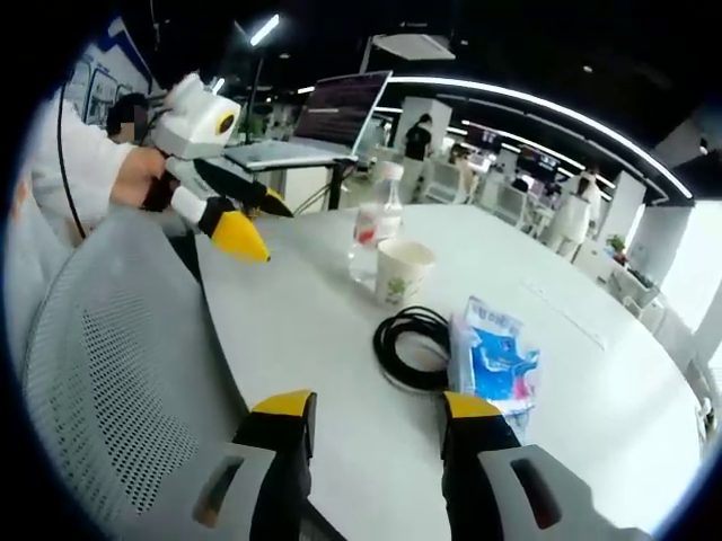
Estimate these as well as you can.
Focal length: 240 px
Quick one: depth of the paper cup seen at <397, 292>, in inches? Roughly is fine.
Roughly 12 in.
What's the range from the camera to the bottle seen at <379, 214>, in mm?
I'd estimate 294 mm.
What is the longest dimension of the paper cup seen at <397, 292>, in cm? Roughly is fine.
It's about 9 cm long.
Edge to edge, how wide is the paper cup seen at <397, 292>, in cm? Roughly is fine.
Maybe 6 cm.
